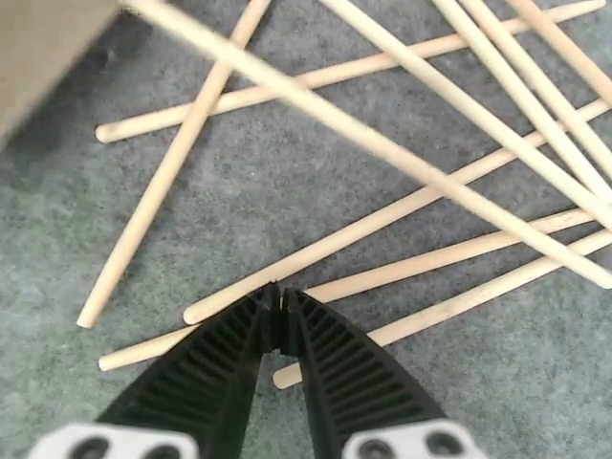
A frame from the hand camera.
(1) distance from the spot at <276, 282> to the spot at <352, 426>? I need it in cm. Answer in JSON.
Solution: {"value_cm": 6.5}
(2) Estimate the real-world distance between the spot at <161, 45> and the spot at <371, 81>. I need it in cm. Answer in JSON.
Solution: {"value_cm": 7.4}
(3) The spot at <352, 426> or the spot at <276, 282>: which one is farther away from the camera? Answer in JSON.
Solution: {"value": "spot at <276, 282>"}
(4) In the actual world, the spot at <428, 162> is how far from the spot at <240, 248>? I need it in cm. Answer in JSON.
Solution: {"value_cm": 7.3}
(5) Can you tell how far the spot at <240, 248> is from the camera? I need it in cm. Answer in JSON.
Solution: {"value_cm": 14.3}
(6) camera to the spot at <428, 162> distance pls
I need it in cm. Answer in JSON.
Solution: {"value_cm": 15.5}
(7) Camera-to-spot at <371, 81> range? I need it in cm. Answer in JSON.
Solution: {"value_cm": 15.7}
